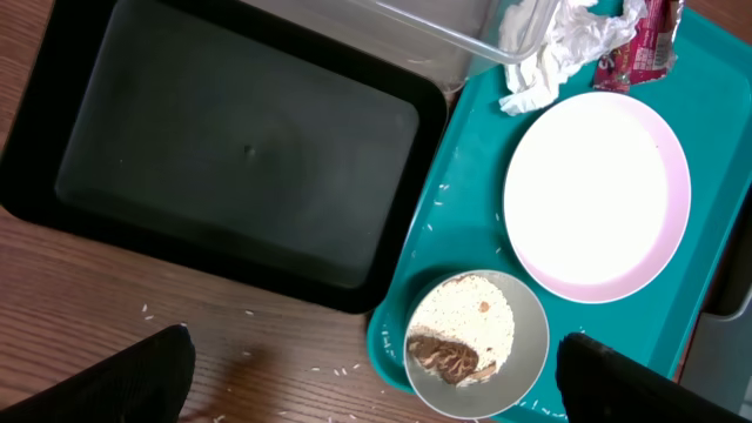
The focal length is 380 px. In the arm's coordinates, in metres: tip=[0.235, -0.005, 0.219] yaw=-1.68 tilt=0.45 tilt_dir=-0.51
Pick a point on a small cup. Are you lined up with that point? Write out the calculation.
Small cup: at (476, 401)
Spot straight below the gripper: (326, 241)
Offset right in the image ≈ 0.122 m
Offset up in the image ≈ -0.129 m
Image right, in the arm's axes = (cos(yaw), sin(yaw)) = (cos(-1.68), sin(-1.68)) = (-0.109, -0.994)
Image up, in the arm's axes = (-sin(yaw), cos(yaw)) = (0.994, -0.109)
Move = offset right × image right + offset up × image up = 0.122 × (-0.109, -0.994) + (-0.129) × (0.994, -0.109) = (-0.142, -0.107) m
Target = tip + move = (0.235, -0.005) + (-0.142, -0.107) = (0.093, -0.112) m
Distance to move = √((-0.142)² + (-0.107)²) = 0.178 m
Lined up (within 0.02 m)? 0.178 ≥ 0.02, so no
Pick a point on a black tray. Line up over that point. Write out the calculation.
Black tray: at (220, 146)
Spot straight below the gripper: (326, 241)
Offset right in the image ≈ -0.082 m
Offset up in the image ≈ 0.076 m
Image right, in the arm's axes = (cos(yaw), sin(yaw)) = (cos(-1.68), sin(-1.68)) = (-0.109, -0.994)
Image up, in the arm's axes = (-sin(yaw), cos(yaw)) = (0.994, -0.109)
Move = offset right × image right + offset up × image up = -0.082 × (-0.109, -0.994) + 0.076 × (0.994, -0.109) = (0.084, 0.073) m
Target = tip + move = (0.235, -0.005) + (0.084, 0.073) = (0.319, 0.068) m
Distance to move = √(0.084² + 0.073²) = 0.111 m
Lined up before the move (within 0.02 m)? 0.111 ≥ 0.02, so no
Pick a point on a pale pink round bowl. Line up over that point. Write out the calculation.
Pale pink round bowl: at (606, 291)
Spot straight below the gripper: (326, 241)
Offset right in the image ≈ 0.257 m
Offset up in the image ≈ -0.047 m
Image right, in the arm's axes = (cos(yaw), sin(yaw)) = (cos(-1.68), sin(-1.68)) = (-0.109, -0.994)
Image up, in the arm's axes = (-sin(yaw), cos(yaw)) = (0.994, -0.109)
Move = offset right × image right + offset up × image up = 0.257 × (-0.109, -0.994) + (-0.047) × (0.994, -0.109) = (-0.075, -0.250) m
Target = tip + move = (0.235, -0.005) + (-0.075, -0.250) = (0.160, -0.255) m
Distance to move = √((-0.075)² + (-0.250)²) = 0.261 m
Lined up before the move (within 0.02 m)? 0.261 ≥ 0.02, so no
